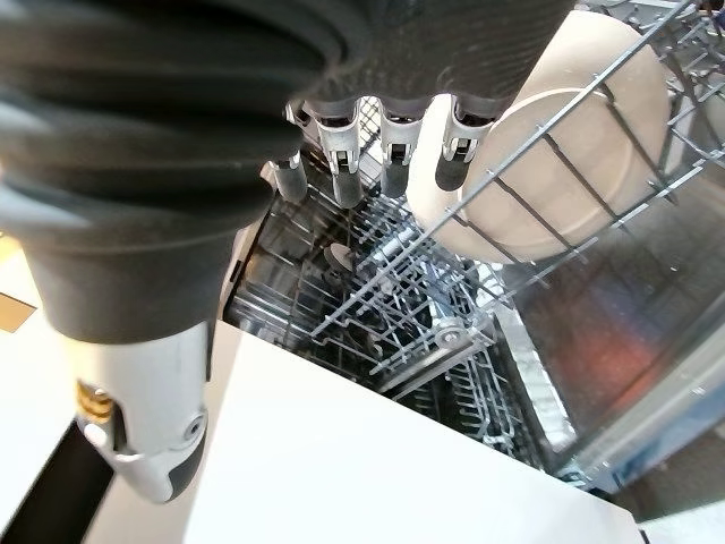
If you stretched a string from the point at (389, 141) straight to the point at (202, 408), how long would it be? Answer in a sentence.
The Euclidean distance from the point at (389, 141) to the point at (202, 408) measures 0.13 m.
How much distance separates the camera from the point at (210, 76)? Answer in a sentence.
The camera sees the point at (210, 76) at a depth of 0.05 m.
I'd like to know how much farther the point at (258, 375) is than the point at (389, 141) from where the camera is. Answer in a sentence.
Depth-wise, the point at (258, 375) exceeds the point at (389, 141) by 0.08 m.
